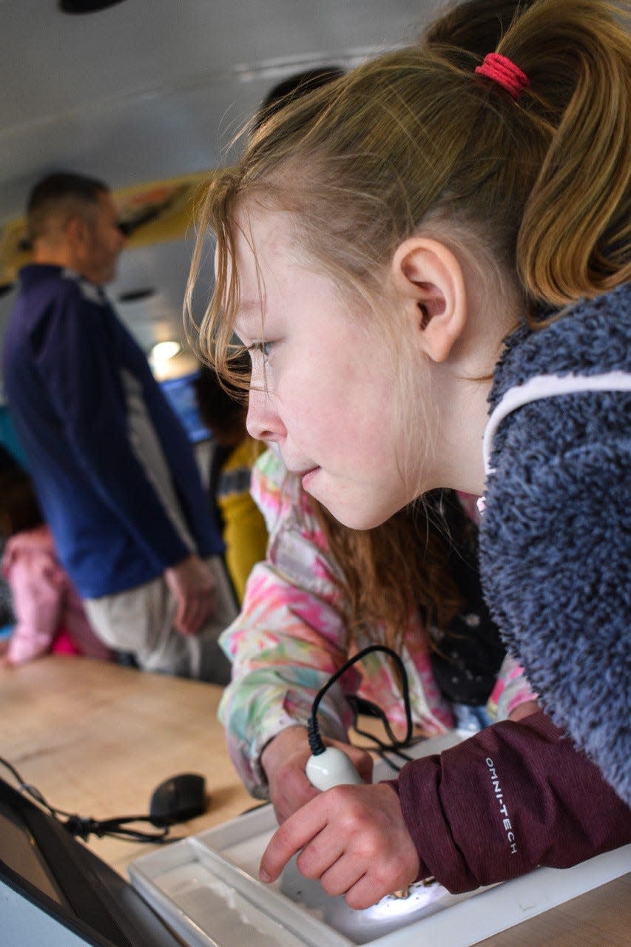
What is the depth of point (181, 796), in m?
0.919
